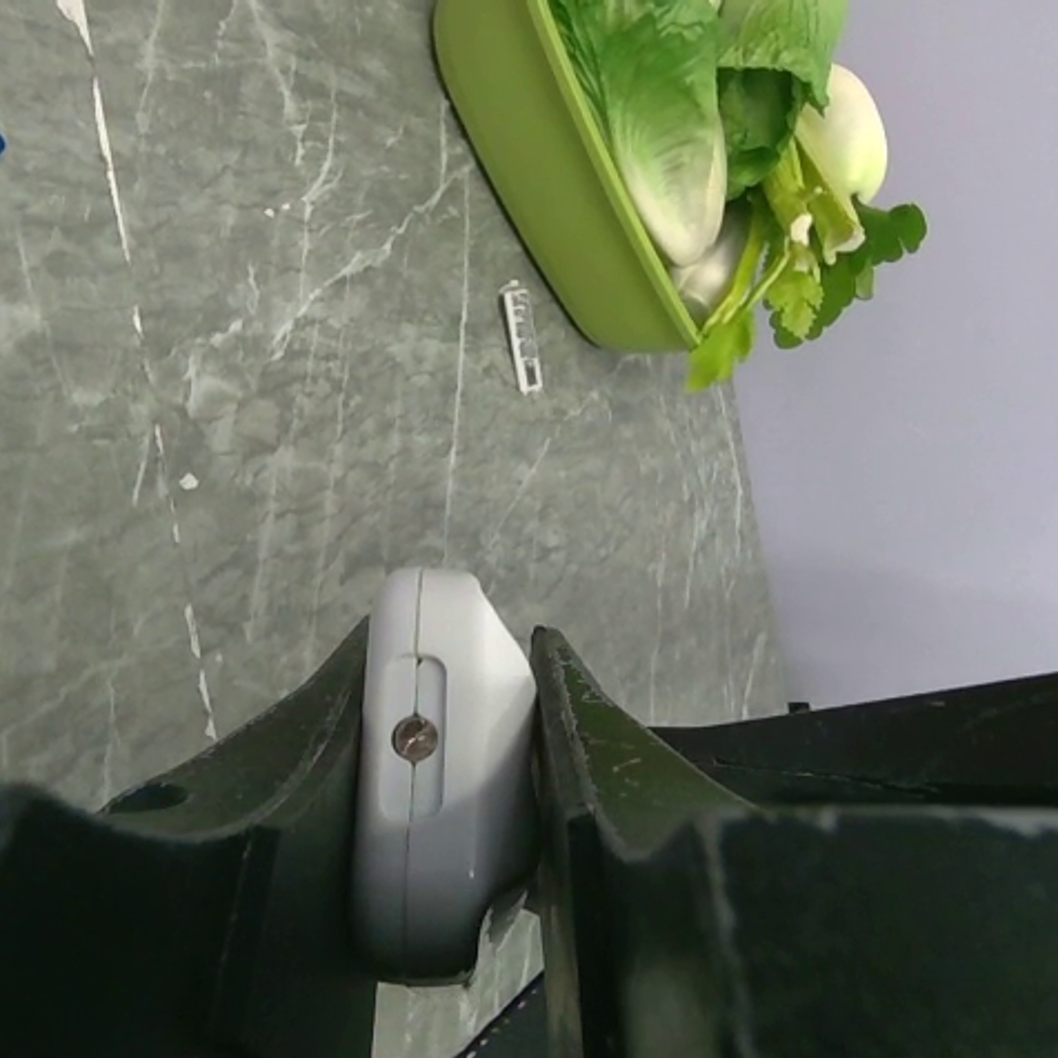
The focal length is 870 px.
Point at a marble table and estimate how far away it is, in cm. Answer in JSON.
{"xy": [25, 490], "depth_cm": 25.3}
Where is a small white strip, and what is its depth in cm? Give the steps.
Position in the image: (521, 338)
Edges: (511, 281), (533, 392)
Span in pixels = √((533 − 511)² + (392 − 281)²) = 113 px
True span ≈ 6.2 cm
Depth = focal length × true span ÷ span in pixels = 870 × 6.2 ÷ 113 = 47.7 cm
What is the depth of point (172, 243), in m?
0.31
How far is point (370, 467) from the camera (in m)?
0.38
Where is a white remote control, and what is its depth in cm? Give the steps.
Position in the image: (445, 779)
Edges: (436, 975), (462, 573)
Span in pixels = √((462 − 436)² + (975 − 573)²) = 403 px
True span ≈ 4.5 cm
Depth = focal length × true span ÷ span in pixels = 870 × 4.5 ÷ 403 = 9.7 cm
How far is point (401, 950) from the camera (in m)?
0.09
